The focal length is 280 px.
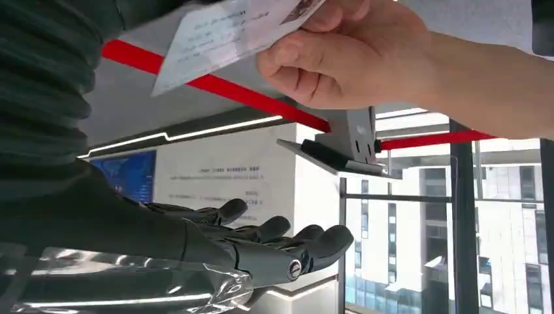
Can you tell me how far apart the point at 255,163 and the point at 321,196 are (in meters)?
0.945

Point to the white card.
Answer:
(229,29)

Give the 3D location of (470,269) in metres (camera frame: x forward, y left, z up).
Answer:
(2.567, -1.766, -1.016)

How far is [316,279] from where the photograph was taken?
3.561m

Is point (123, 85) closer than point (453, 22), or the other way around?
point (453, 22)

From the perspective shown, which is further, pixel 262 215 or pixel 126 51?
pixel 262 215

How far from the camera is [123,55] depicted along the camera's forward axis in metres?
0.624

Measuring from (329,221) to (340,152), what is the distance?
2780 mm

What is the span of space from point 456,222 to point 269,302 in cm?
221.0

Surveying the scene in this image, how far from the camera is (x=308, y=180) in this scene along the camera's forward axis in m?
3.461

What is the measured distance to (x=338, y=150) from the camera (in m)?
1.091

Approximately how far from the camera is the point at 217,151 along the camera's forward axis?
4116 millimetres

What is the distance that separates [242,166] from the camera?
12.313ft

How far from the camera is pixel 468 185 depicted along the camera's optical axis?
2718mm

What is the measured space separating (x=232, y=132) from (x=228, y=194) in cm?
87.1

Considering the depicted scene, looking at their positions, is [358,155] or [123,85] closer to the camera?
[358,155]

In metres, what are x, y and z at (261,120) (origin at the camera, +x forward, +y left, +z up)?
(3.636, 0.205, 0.492)

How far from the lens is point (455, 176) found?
9.174 feet
